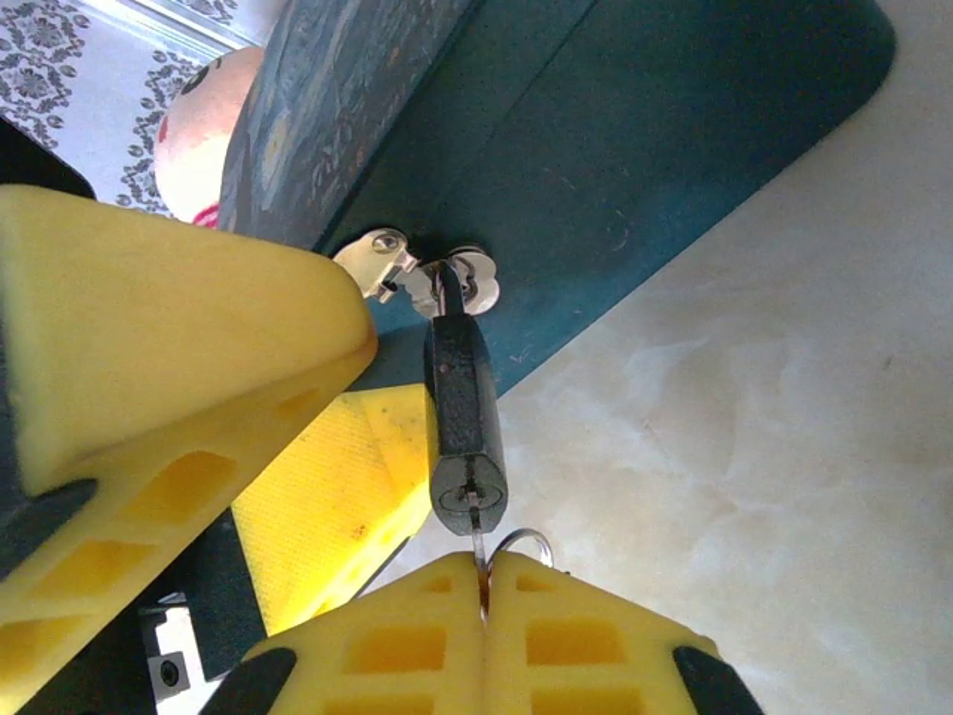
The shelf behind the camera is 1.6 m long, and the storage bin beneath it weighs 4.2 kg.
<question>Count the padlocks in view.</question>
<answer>one padlock</answer>
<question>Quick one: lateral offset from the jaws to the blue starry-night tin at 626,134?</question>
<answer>About 1.0 inches to the right, I think.</answer>
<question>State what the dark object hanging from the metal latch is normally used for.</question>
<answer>locking things shut</answer>
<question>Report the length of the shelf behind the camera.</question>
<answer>The shelf behind the camera is 1.6 m long.</answer>
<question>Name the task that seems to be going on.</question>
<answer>unlocking with a key</answer>
